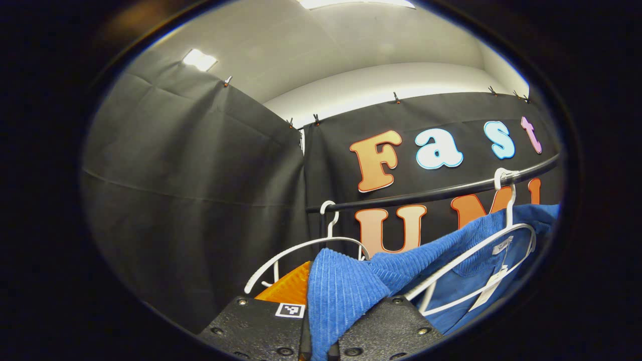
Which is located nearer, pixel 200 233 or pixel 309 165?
pixel 200 233

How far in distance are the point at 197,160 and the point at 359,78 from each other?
6.622 ft

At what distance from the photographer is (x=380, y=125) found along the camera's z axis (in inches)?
29.74

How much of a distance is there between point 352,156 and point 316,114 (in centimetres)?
54.6

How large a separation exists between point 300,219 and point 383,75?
191.6 cm

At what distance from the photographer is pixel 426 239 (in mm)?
501

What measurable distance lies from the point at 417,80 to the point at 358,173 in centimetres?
143.8

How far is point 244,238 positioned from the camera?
0.503 metres

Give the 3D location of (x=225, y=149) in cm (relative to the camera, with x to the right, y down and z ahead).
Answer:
(-35.9, -14.8, 52.7)

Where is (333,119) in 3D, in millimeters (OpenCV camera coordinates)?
(89, -460, 946)

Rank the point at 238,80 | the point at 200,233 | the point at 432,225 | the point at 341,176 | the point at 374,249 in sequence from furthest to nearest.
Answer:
the point at 238,80 > the point at 341,176 > the point at 374,249 > the point at 432,225 > the point at 200,233

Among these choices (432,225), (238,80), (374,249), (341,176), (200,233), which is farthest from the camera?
(238,80)

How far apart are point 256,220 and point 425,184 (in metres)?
0.704

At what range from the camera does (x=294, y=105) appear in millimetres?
2070

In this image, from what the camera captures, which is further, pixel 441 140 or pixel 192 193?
pixel 441 140

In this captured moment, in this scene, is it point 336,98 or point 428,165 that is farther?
point 336,98

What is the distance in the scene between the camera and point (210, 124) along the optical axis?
47.4 centimetres

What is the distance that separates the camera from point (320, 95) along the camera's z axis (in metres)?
1.859

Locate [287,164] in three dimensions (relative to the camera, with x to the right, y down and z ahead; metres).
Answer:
(-0.176, -0.113, 0.849)

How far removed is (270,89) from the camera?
2004 mm

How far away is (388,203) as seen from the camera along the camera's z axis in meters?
0.242

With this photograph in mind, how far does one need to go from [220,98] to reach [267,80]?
179.5 centimetres

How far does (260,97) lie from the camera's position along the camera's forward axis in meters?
2.131
